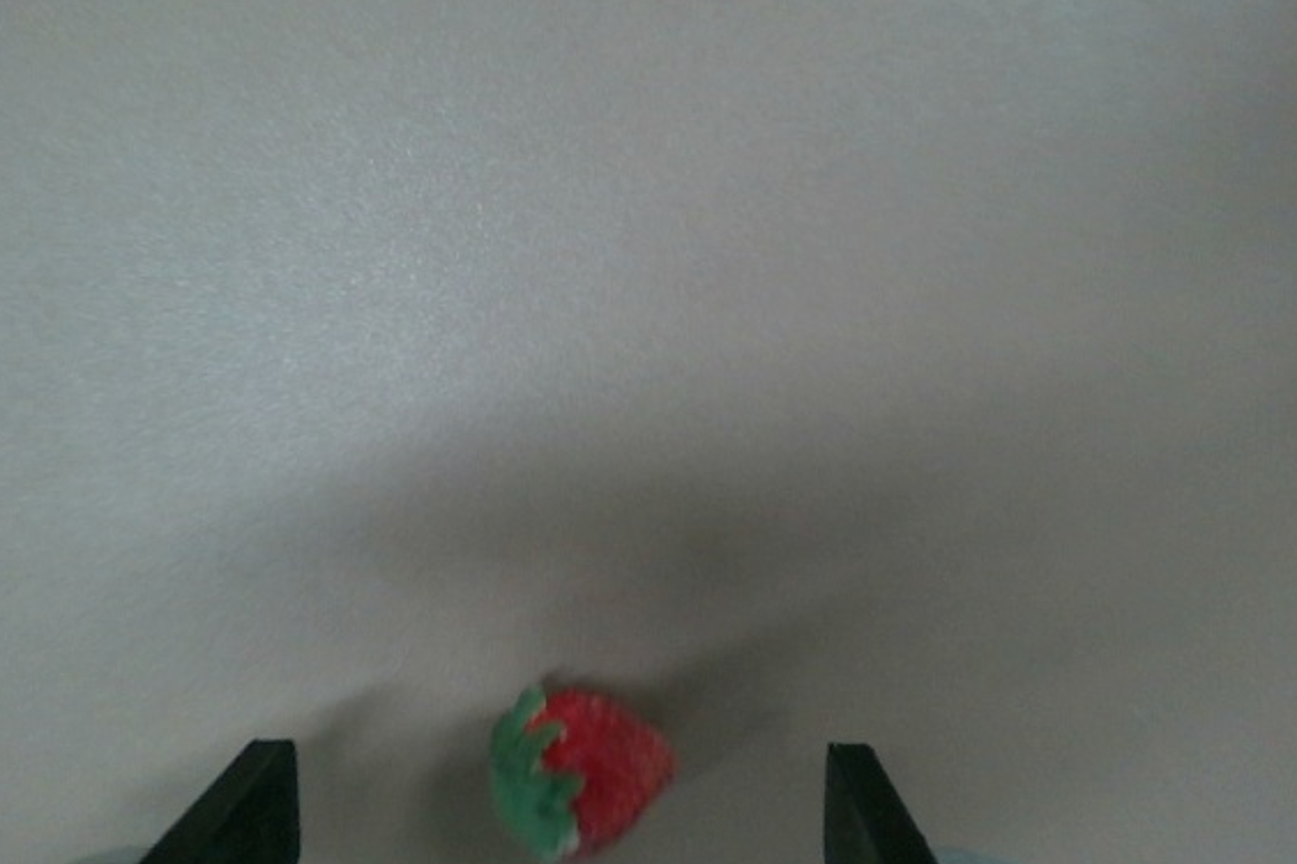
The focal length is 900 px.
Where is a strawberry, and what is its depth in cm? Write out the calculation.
Position in the image: (579, 766)
Edge pixels: (514, 833), (623, 705)
Size in pixels = √((623 - 514)² + (833 - 705)²) = 168 px
Actual size ≈ 3.1 cm
Depth = focal length · actual size / size in pixels = 900 · 3.1 / 168 = 16.6 cm
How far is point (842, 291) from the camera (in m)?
0.179
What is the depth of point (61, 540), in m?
0.162
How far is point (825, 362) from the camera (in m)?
0.180
